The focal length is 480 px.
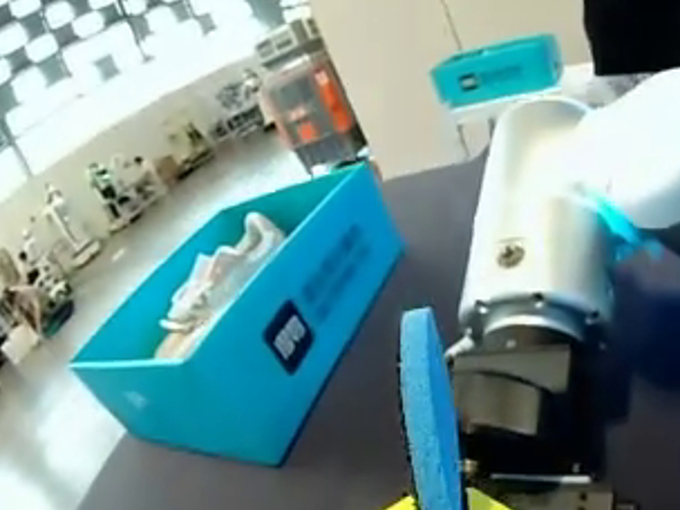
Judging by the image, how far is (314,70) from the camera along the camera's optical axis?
4.001 m

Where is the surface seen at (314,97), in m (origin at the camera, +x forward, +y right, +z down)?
(4.135, -0.279, -1.420)

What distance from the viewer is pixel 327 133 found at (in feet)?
13.945

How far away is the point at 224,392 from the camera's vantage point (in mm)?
382

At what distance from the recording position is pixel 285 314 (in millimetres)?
459

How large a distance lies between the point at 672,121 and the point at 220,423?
1.366ft

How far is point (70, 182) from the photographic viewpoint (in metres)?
6.578

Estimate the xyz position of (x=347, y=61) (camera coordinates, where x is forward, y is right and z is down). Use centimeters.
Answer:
(247.6, 0.0, -106.8)

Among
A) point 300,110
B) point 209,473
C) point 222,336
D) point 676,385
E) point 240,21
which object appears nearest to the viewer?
point 676,385

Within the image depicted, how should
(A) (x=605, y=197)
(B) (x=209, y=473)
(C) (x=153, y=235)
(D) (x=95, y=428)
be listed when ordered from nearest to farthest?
(A) (x=605, y=197) → (B) (x=209, y=473) → (D) (x=95, y=428) → (C) (x=153, y=235)

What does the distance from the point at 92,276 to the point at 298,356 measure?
6957mm

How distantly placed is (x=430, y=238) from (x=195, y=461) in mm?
433

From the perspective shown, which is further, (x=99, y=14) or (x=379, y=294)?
(x=99, y=14)

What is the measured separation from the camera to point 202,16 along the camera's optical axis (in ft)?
22.884

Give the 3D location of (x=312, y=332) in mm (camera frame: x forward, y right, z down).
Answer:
(486, -30, 79)

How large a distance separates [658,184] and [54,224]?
7.894 meters

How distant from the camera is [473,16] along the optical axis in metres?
1.914

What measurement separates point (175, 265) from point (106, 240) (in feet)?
24.255

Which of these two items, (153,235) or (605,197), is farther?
(153,235)

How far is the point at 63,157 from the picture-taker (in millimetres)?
6454

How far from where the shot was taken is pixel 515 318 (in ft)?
0.796

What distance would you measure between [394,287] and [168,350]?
0.305m

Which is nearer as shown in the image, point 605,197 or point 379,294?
point 605,197
